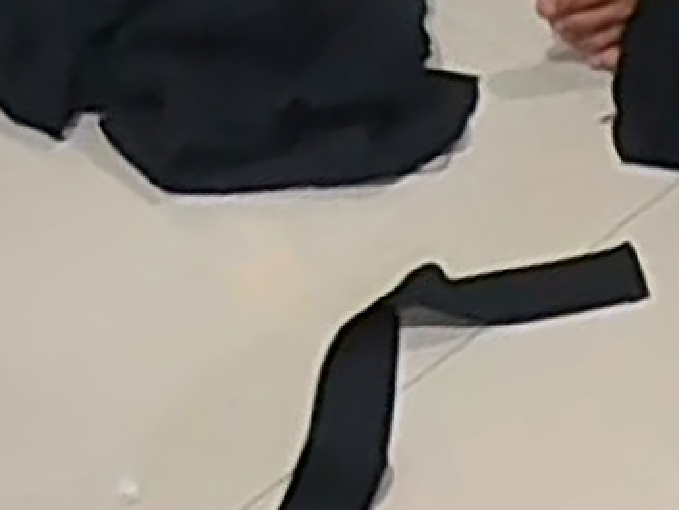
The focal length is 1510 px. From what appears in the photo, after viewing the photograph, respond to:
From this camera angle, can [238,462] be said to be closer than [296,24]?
Yes

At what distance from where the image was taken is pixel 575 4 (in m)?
1.013

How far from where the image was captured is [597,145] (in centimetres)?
98.0

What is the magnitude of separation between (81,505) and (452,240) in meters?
0.283

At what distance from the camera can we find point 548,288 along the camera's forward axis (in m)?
0.875

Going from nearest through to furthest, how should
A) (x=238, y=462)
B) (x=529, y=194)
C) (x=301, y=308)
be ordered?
(x=238, y=462), (x=301, y=308), (x=529, y=194)

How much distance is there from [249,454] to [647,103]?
1.255 feet

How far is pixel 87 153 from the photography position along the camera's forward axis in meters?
0.974

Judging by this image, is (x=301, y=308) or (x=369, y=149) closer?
(x=301, y=308)

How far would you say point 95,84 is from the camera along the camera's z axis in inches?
38.85

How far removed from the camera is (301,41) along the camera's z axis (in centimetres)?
93.4

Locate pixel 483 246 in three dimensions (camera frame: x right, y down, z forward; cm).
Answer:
(8.5, -0.5, 89.9)

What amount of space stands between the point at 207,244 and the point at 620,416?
0.267 meters

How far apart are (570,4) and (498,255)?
213 millimetres

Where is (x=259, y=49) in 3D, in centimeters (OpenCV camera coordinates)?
(-4.9, -12.5, 91.9)

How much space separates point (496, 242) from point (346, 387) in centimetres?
15.0

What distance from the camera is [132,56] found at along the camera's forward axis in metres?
0.951

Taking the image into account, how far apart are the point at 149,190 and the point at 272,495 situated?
0.892 feet

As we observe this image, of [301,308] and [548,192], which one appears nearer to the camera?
[301,308]

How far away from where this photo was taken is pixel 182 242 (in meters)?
0.911

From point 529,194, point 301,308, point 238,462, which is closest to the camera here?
point 238,462

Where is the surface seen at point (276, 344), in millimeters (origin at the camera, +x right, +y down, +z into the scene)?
(-35, 49, 832)

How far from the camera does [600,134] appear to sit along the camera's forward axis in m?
0.988
